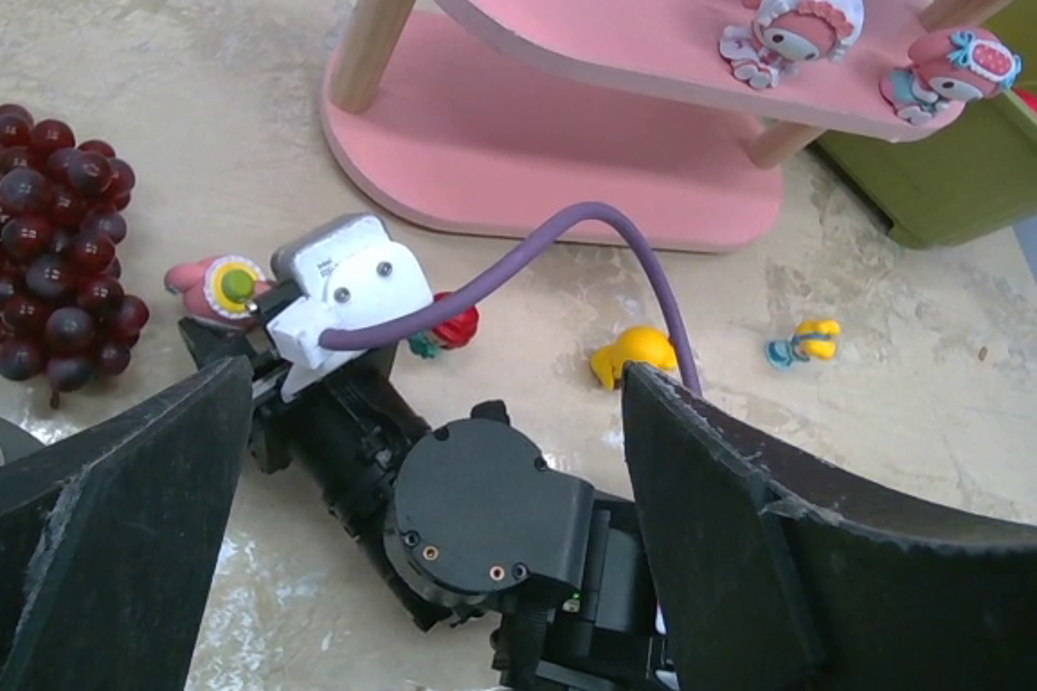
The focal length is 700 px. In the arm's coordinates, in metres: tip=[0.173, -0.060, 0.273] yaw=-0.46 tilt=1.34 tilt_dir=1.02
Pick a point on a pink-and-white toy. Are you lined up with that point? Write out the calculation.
Pink-and-white toy: pixel (811, 11)
Going straight down, the gripper lands at: (271, 527)
Gap right in the picture ≈ 0.180 m
Gap up in the picture ≈ 0.200 m
Picture right, in the arm's axes = (cos(yaw), sin(yaw)) = (cos(-0.46), sin(-0.46)) = (0.896, -0.444)
Picture up, in the arm's axes = (-sin(yaw), cos(yaw)) = (0.444, 0.896)
Move = gap right · picture right + gap up · picture up = 0.180 · (0.896, -0.444) + 0.200 · (0.444, 0.896) = (0.250, 0.099) m
New position = tip + move = (0.173, -0.060) + (0.250, 0.099) = (0.423, 0.039) m
Distance to move = √(0.250² + 0.099²) = 0.269 m
Lined up (within 0.02 m)? 0.269 ≥ 0.02, so no
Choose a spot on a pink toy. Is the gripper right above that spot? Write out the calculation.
Pink toy: pixel (962, 65)
Going straight down, the gripper lands at: (271, 527)
Gap right in the picture ≈ 0.291 m
Gap up in the picture ≈ 0.211 m
Picture right, in the arm's axes = (cos(yaw), sin(yaw)) = (cos(-0.46), sin(-0.46)) = (0.896, -0.444)
Picture up, in the arm's axes = (-sin(yaw), cos(yaw)) = (0.444, 0.896)
Move = gap right · picture right + gap up · picture up = 0.291 · (0.896, -0.444) + 0.211 · (0.444, 0.896) = (0.354, 0.060) m
New position = tip + move = (0.173, -0.060) + (0.354, 0.060) = (0.527, 0.000) m
Distance to move = √(0.354² + 0.060²) = 0.359 m
Lined up (within 0.02 m)? 0.359 ≥ 0.02, so no
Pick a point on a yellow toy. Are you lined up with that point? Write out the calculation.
Yellow toy: pixel (638, 344)
Going straight down, the gripper lands at: (271, 527)
Gap right in the picture ≈ 0.205 m
Gap up in the picture ≈ 0.113 m
Picture right, in the arm's axes = (cos(yaw), sin(yaw)) = (cos(-0.46), sin(-0.46)) = (0.896, -0.444)
Picture up, in the arm's axes = (-sin(yaw), cos(yaw)) = (0.444, 0.896)
Move = gap right · picture right + gap up · picture up = 0.205 · (0.896, -0.444) + 0.113 · (0.444, 0.896) = (0.234, 0.010) m
New position = tip + move = (0.173, -0.060) + (0.234, 0.010) = (0.407, -0.050) m
Distance to move = √(0.234² + 0.010²) = 0.234 m
Lined up (within 0.02 m)? 0.234 ≥ 0.02, so no
